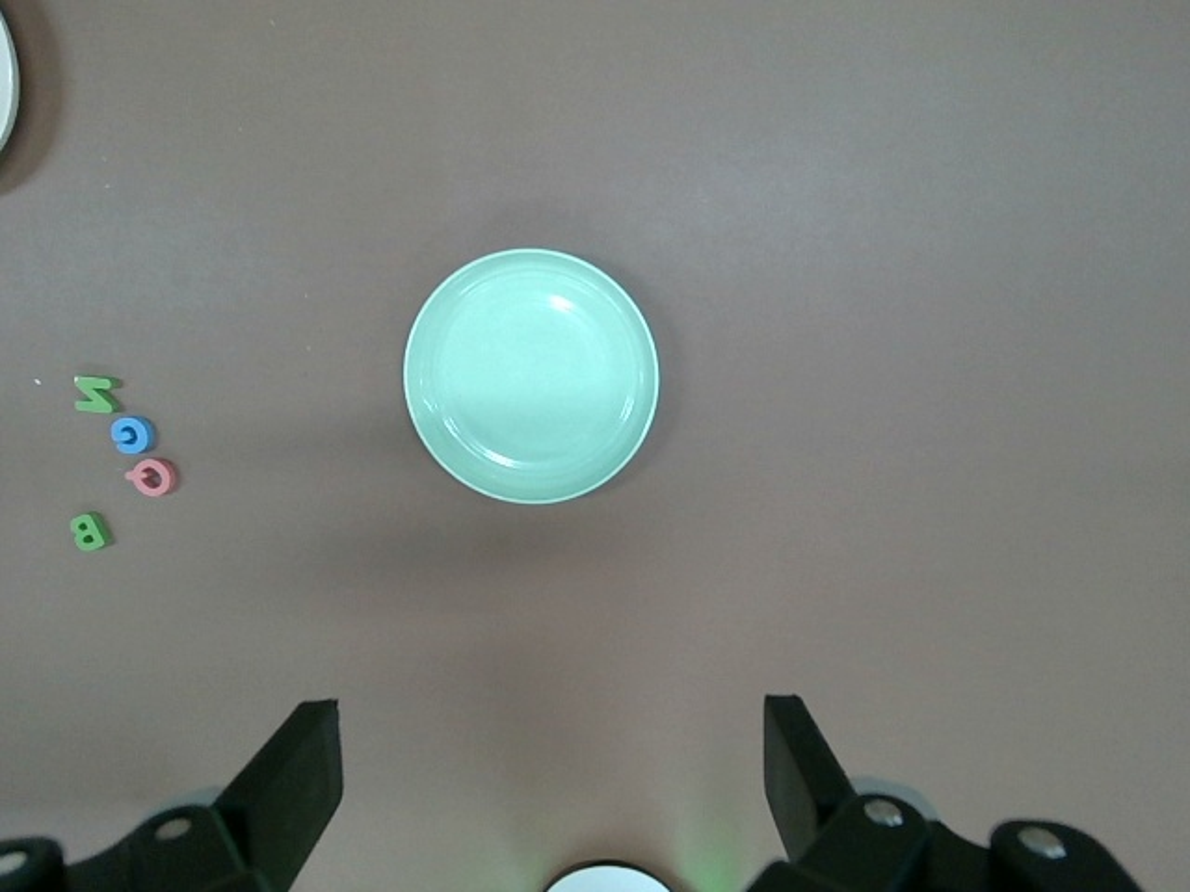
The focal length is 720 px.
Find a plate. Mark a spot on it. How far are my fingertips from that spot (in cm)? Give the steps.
Where the fingertips would meet: at (552, 710), depth: about 16.4 cm
Plate: at (530, 354), depth: about 57.4 cm
Ahead = object depth - fingertip depth = 57.4 - 16.4 = 41.0 cm
Right of the fingertips: about -4.4 cm
Down from the fingertips: about -13.5 cm
Total distance = sqrt(ahead^2 + right^2 + down^2) = sqrt(41.0^2 + (-4.4)^2 + (-13.5)^2) = 43.4 cm
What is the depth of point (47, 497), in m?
0.62
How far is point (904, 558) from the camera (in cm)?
59.9
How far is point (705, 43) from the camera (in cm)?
52.5
